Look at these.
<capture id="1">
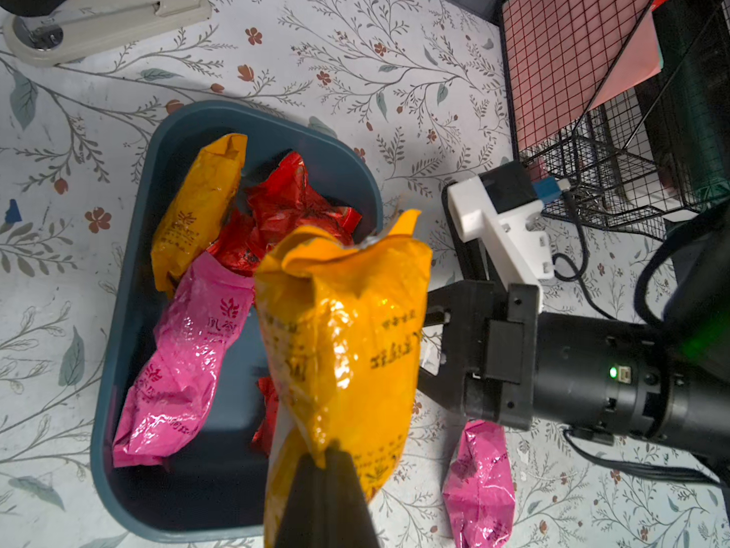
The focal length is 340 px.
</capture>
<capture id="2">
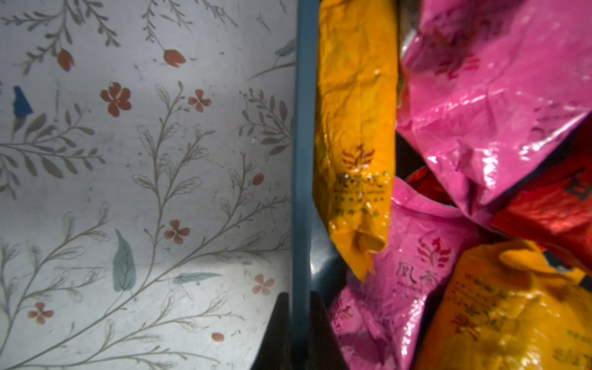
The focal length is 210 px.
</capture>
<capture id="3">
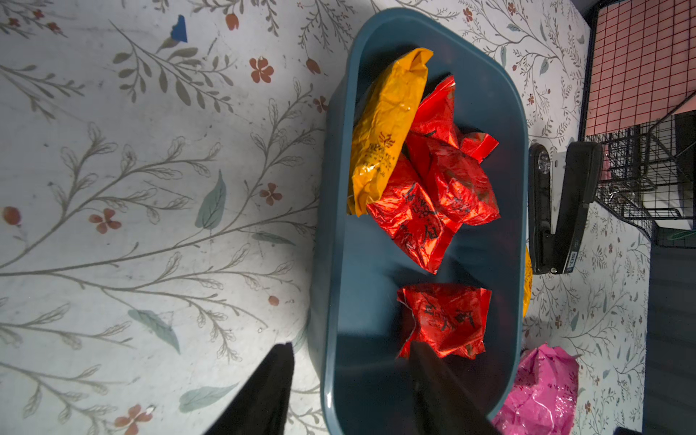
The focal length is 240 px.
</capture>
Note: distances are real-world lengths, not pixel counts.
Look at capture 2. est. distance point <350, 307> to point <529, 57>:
11.1 centimetres
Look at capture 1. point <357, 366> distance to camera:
7.7 centimetres
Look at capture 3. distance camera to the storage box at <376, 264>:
20.4 centimetres
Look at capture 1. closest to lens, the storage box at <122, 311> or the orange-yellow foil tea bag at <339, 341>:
the orange-yellow foil tea bag
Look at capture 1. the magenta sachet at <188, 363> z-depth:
19.0 centimetres
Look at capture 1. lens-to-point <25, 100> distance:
20.7 centimetres
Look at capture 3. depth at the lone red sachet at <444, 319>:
18.8 centimetres
